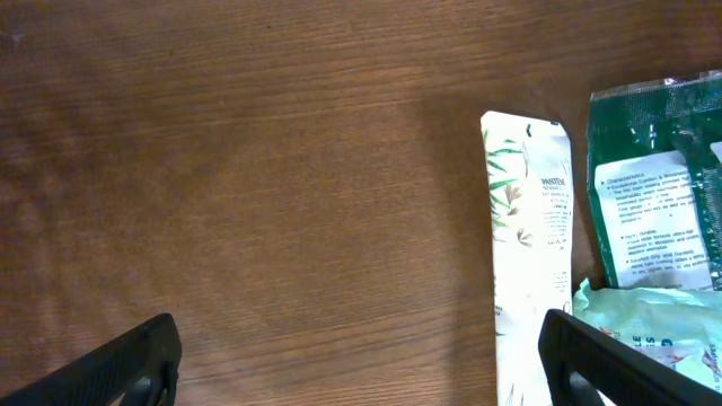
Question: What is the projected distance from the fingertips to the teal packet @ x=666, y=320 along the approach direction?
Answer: About 8.0 centimeters

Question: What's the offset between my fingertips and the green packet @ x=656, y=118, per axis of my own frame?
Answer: Right: 18.1 centimeters / up: 2.1 centimeters / forward: 15.2 centimeters

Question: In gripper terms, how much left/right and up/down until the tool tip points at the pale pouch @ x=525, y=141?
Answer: Right: 9.1 centimeters / up: 1.4 centimeters

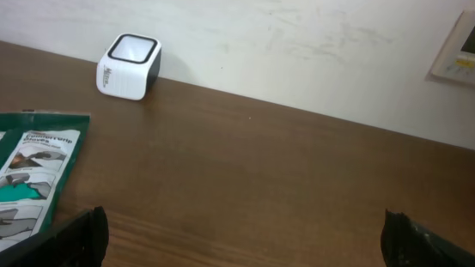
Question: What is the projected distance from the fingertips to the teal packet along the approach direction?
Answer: About 22.0 centimeters

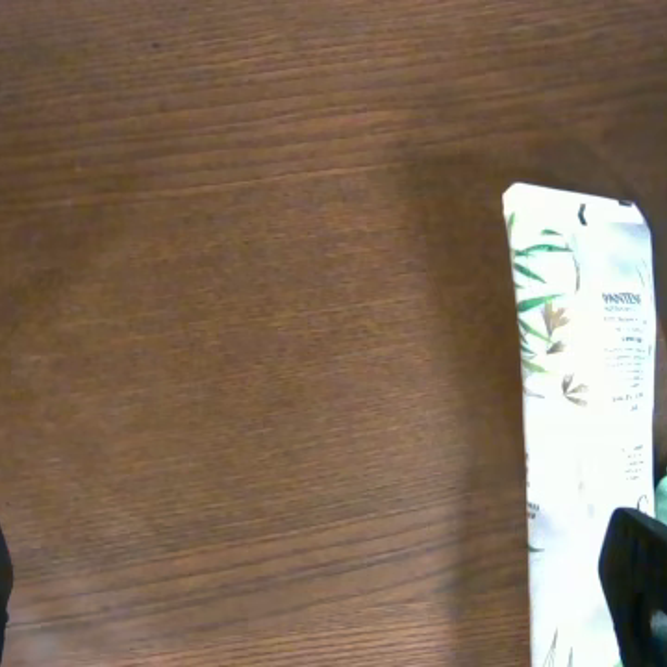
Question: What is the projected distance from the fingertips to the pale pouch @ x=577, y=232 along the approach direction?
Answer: About 12.7 centimeters

